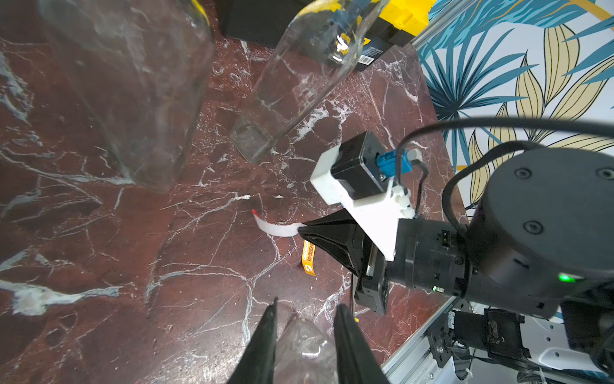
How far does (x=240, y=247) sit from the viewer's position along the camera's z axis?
0.918 ft

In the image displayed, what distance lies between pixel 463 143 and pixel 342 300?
65.7 centimetres

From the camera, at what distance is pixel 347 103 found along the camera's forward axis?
1.534 feet

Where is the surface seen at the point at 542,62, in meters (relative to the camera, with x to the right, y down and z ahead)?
(0.598, -0.305, 0.544)

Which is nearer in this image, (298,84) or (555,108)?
(298,84)

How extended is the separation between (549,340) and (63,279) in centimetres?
62.8

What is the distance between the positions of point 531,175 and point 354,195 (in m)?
0.09

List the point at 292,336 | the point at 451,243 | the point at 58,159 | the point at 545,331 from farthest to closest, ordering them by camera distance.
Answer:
the point at 545,331, the point at 58,159, the point at 451,243, the point at 292,336

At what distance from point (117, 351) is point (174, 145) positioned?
0.633 feet

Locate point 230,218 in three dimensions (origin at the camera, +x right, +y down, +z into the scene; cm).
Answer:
(-9.9, 3.3, 28.1)

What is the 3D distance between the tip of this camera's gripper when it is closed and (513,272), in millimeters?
113

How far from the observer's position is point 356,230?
196mm

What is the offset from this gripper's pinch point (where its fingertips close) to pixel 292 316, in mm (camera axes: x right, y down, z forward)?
(-19, 112, 204)

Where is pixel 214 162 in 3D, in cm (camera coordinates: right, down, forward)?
(-12.2, -3.5, 28.5)

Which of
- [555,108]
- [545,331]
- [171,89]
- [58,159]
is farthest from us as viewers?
[555,108]

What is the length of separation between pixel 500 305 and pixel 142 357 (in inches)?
12.30

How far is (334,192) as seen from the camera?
15.1cm

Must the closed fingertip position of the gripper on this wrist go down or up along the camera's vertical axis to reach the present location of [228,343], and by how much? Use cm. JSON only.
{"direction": "down", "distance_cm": 11.5}

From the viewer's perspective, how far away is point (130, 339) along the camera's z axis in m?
0.21

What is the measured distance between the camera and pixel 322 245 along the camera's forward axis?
247 millimetres

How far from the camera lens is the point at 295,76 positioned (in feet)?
0.58

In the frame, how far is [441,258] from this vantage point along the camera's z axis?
167 millimetres

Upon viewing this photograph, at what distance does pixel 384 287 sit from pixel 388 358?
0.935ft

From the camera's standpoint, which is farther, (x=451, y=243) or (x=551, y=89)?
(x=551, y=89)

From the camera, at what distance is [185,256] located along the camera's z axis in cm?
24.5

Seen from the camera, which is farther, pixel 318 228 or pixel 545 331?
pixel 545 331

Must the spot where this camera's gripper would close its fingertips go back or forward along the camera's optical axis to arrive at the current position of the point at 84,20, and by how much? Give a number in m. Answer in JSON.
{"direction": "back", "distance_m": 0.017}
